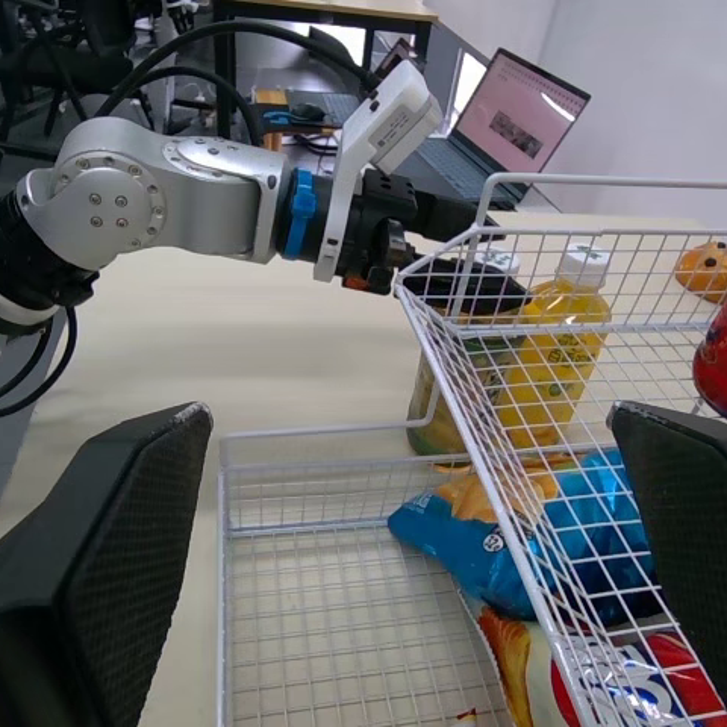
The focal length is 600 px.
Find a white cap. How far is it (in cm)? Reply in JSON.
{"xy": [583, 265], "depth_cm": 34.3}
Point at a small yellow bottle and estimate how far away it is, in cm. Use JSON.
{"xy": [553, 370], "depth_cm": 36.0}
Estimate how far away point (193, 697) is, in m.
0.278
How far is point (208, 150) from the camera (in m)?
0.307
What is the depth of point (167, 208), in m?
0.302
